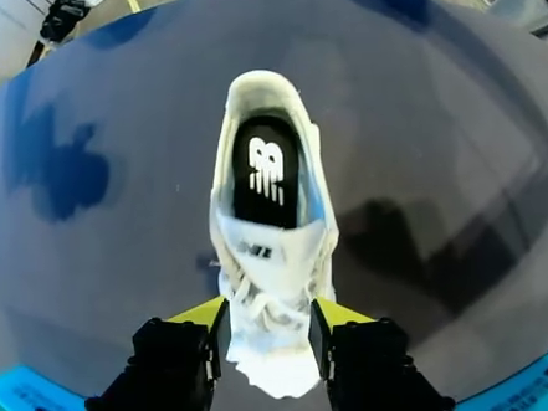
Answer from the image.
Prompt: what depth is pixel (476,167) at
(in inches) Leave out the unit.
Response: 10.0

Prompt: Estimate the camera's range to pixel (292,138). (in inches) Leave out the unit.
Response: 8.9

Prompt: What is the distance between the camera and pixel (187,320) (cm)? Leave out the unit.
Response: 9.3

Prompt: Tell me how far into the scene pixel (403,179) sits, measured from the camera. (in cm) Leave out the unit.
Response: 26.0

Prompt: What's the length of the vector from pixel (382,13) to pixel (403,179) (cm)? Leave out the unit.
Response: 24.3

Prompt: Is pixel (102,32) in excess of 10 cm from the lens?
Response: Yes

